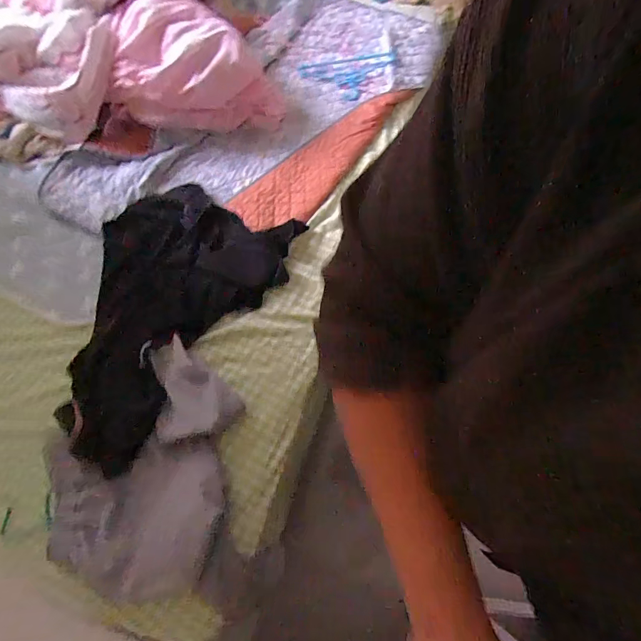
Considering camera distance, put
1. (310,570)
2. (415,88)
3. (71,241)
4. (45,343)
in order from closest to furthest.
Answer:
(310,570) < (45,343) < (71,241) < (415,88)

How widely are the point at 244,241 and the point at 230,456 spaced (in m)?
0.463

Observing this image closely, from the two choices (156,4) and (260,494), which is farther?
(156,4)

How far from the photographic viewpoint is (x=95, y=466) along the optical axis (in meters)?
0.684

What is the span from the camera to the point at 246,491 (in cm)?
68.8

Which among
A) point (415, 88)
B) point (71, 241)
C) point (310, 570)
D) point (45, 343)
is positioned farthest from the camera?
point (415, 88)

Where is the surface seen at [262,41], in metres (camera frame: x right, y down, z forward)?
(-0.169, -0.815, 1.119)

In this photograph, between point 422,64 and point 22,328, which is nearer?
point 22,328

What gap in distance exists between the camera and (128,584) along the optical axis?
0.631 meters

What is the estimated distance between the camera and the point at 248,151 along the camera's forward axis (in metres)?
1.011

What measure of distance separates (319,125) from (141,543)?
40.12 inches

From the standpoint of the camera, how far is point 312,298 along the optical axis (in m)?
0.840

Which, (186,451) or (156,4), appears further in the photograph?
(156,4)

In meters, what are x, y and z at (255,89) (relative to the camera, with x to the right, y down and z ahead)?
(-0.160, -0.571, 0.948)

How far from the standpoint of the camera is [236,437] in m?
0.719

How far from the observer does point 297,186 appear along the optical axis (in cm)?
94.7

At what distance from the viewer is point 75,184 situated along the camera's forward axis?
95.2 centimetres

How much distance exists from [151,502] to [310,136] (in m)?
0.910

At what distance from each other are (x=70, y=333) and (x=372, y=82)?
101.2 centimetres

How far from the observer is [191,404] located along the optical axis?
0.719 m

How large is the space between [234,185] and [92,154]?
362 mm

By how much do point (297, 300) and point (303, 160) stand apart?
1.282 ft

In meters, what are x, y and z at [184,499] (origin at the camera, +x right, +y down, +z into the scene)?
(-0.244, 0.321, 0.686)
